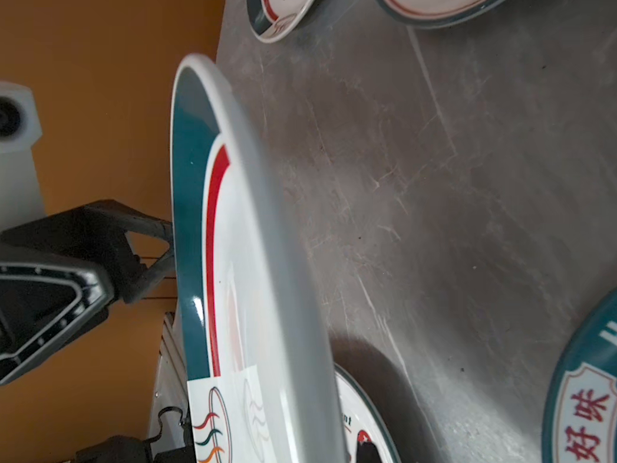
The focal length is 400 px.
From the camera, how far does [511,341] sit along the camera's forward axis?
0.647ft

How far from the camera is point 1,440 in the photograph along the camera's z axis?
69.7cm

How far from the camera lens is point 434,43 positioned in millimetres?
258

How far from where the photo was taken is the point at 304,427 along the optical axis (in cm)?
6.1

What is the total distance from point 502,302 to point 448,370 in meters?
0.053

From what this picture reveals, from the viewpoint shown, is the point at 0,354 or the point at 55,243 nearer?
the point at 0,354

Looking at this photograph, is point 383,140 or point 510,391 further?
point 383,140

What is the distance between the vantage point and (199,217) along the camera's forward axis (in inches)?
7.79

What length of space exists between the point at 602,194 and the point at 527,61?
78 millimetres

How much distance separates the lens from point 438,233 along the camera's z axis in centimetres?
24.3

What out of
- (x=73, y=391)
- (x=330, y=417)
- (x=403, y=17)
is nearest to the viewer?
(x=330, y=417)

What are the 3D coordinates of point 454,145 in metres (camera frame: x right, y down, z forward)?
(0.090, -0.050, 0.238)

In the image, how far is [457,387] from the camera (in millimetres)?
222

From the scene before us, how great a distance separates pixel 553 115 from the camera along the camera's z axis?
0.188 metres

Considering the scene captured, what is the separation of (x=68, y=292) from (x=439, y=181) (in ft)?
0.698

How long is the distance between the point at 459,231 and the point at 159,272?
0.187 meters

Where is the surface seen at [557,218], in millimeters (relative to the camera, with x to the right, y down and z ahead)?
(121, -6, 183)

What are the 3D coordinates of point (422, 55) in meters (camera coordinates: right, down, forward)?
(0.079, -0.112, 0.266)

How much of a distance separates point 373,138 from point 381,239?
0.243 ft

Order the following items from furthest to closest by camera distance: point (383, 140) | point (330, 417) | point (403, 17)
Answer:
1. point (383, 140)
2. point (403, 17)
3. point (330, 417)

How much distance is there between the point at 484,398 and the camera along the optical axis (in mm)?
208

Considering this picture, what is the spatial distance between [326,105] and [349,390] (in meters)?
0.228

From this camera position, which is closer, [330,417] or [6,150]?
[330,417]
